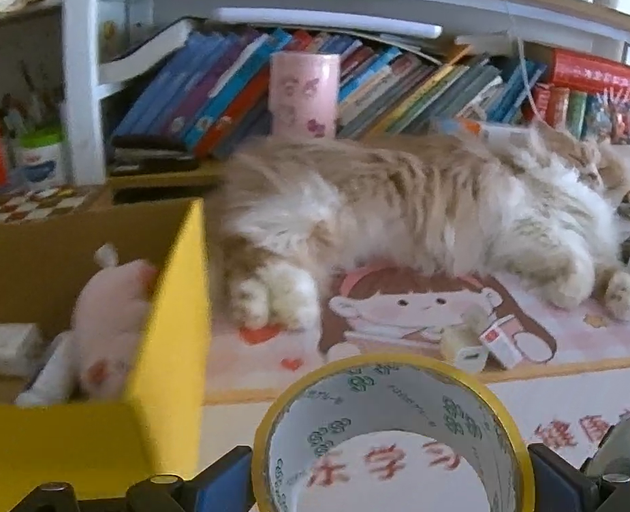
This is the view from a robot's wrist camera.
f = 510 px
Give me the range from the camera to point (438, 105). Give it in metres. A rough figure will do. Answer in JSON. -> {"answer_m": 0.70}
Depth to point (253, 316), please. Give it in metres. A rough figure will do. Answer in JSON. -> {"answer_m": 0.41}
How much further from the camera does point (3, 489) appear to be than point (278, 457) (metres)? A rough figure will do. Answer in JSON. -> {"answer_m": 0.05}
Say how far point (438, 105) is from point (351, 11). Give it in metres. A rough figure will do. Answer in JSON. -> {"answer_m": 0.20}
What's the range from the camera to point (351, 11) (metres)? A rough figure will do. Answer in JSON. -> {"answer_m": 0.71}
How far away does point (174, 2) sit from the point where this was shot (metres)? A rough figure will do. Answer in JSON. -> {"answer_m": 0.77}
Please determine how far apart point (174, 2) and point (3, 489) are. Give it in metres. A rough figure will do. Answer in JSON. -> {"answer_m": 0.80}
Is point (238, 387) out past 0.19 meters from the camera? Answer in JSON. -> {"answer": true}
